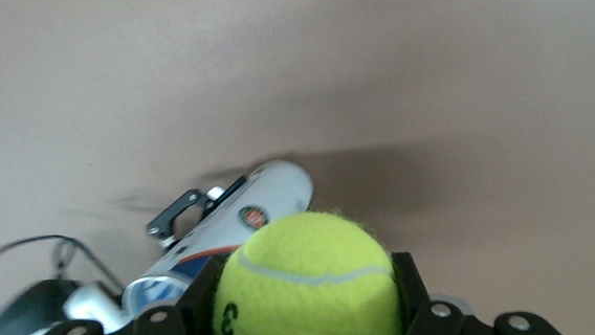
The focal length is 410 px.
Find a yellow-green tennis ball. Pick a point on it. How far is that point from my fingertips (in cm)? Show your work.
Where the fingertips would meet: at (311, 268), depth ≈ 16.4 cm
Yellow-green tennis ball: at (306, 302), depth ≈ 10.7 cm
Ahead = object depth - fingertip depth = 10.7 - 16.4 = -5.7 cm
Right of the fingertips ≈ 0.3 cm
Down from the fingertips ≈ -1.2 cm
Straight-line distance = sqrt(ahead^2 + right^2 + down^2) = sqrt((-5.7)^2 + 0.3^2 + (-1.2)^2) = 5.8 cm
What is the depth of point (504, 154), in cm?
38.2
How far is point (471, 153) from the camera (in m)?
0.39
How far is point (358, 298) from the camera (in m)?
0.11
